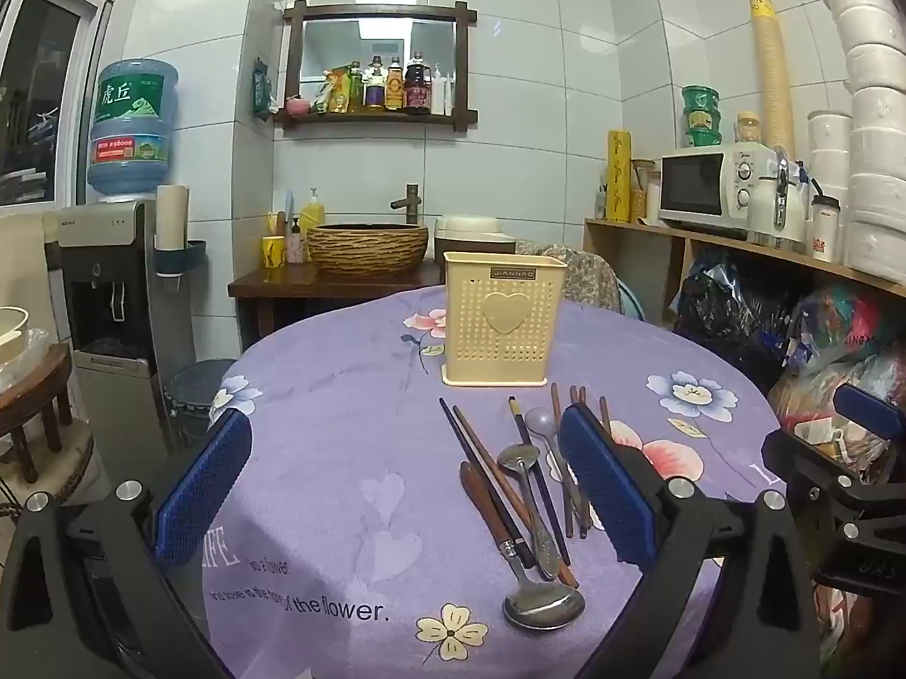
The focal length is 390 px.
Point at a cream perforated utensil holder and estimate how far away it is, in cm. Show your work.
Pixel: (497, 321)
Edges: (446, 318), (555, 320)
Apparent span = √((555 - 446)² + (320 - 318)²) = 109 px
Real span ≈ 13.0 cm
Distance from the camera = focal length · real span / apparent span = 390 · 13.0 / 109 = 46.5 cm
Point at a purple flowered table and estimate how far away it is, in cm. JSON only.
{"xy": [342, 443], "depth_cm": 33.5}
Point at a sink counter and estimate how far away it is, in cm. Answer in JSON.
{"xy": [342, 282], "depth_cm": 105.0}
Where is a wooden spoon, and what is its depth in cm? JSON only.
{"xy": [477, 490], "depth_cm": 26.5}
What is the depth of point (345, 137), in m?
1.368
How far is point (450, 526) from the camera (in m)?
0.239
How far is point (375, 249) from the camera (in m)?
1.048
